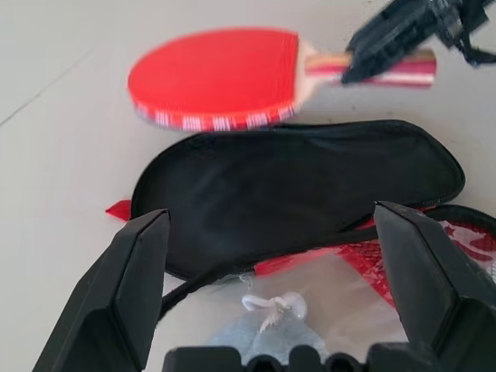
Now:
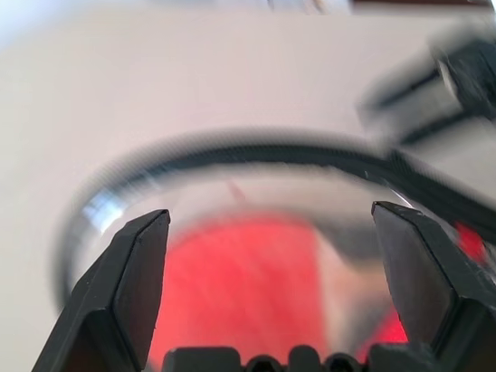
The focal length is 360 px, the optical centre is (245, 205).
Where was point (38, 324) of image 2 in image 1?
[37, 237]
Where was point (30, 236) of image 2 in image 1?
[15, 163]
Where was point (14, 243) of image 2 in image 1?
[1, 170]
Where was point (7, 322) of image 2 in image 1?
[7, 238]
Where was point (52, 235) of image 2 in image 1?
[37, 160]
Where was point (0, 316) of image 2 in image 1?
out of view
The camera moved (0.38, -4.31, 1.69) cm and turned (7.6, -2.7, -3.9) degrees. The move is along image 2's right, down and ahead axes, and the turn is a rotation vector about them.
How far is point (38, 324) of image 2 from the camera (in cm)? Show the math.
Same point in image 1: (37, 237)
Lens distortion: small
Without the rotation = (37, 237) rotated by (-7.6, 2.7, 3.9) degrees = (52, 271)
Shift in y = 271 - 324 = -53 px
Pixels from centre = 271 - 205 = 66 px
Depth = (focal length * move down - pixels from centre * move ahead) / shift = (360 * (-4.31) - 66 * 1.69) / (-53) = (-1551.6 - 111.54) / (-53) = -1663.14 / (-53) = 31.4 cm
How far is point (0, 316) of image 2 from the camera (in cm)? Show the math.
Same point in image 1: out of view, so can't triangulate
Estimated depth: about 31.3 cm
